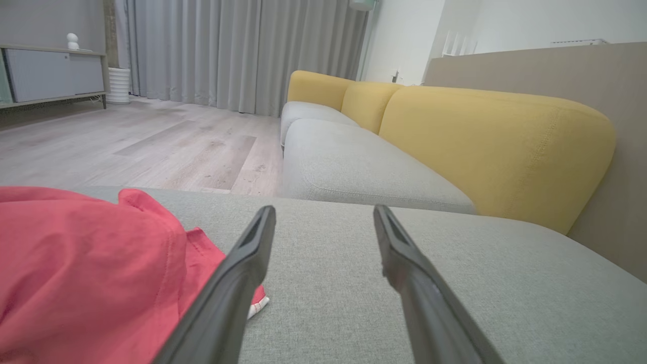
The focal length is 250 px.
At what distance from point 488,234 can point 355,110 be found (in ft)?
6.285

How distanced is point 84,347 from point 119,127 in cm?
229.0

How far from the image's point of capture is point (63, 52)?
1.683m

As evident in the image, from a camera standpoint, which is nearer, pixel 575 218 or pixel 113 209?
pixel 113 209

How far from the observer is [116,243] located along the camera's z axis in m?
0.173

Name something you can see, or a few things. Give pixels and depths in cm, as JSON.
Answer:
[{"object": "curtains", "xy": [228, 51], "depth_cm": 312.1}, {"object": "yellow backrest", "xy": [495, 146], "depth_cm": 75.4}]

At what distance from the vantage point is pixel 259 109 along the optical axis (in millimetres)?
3473

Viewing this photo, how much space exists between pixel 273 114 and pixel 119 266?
11.859 ft

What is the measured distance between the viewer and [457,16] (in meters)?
1.633

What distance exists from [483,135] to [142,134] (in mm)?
2099

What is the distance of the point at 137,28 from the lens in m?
2.868

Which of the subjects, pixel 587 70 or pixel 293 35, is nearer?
pixel 587 70

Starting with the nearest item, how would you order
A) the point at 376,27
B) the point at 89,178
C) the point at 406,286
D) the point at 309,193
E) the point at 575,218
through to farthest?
the point at 406,286
the point at 309,193
the point at 575,218
the point at 89,178
the point at 376,27

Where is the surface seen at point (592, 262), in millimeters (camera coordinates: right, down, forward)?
(503, 130, 435)

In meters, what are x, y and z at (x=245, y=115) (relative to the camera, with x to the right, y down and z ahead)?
(-1.024, -1.024, 3.225)

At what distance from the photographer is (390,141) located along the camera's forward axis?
1.472 meters

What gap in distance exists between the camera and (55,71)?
165.5 centimetres

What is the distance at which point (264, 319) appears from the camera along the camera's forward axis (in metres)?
0.211
